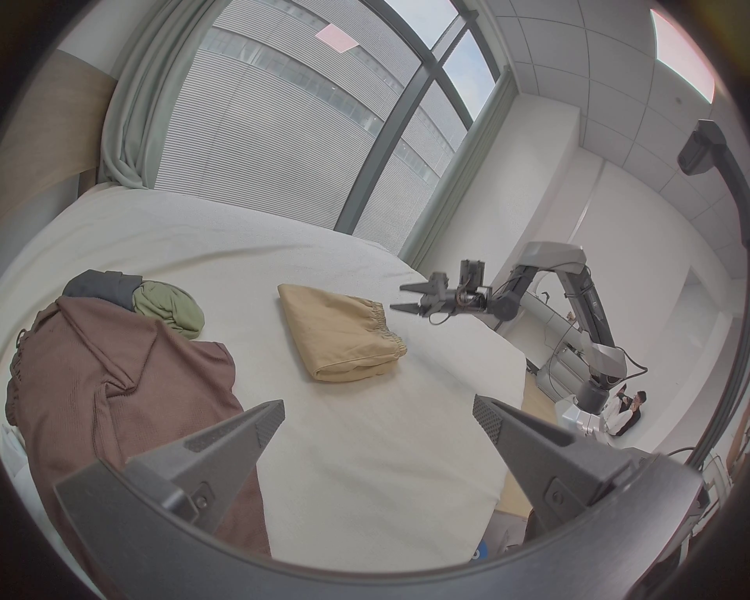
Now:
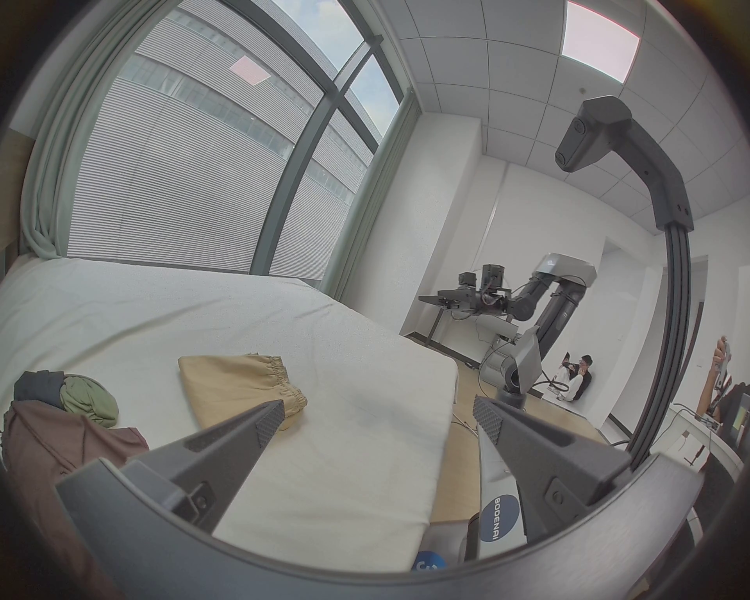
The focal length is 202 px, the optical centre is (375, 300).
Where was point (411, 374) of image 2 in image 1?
[488, 355]
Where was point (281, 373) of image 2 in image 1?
[381, 319]
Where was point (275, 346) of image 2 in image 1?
[367, 296]
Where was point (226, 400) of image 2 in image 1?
[332, 330]
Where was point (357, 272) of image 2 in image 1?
[436, 248]
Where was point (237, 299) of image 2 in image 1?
[327, 248]
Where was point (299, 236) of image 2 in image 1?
[387, 202]
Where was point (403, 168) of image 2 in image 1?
[497, 148]
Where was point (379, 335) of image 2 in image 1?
hidden
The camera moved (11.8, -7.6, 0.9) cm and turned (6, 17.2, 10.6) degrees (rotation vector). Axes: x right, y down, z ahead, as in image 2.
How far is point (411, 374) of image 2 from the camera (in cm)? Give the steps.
In image 1: (488, 355)
Lens distortion: too large to triangulate
Depth ≈ 83.7 cm
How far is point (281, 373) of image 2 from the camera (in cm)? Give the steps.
In image 1: (381, 319)
Lens distortion: too large to triangulate
Depth ≈ 46.1 cm
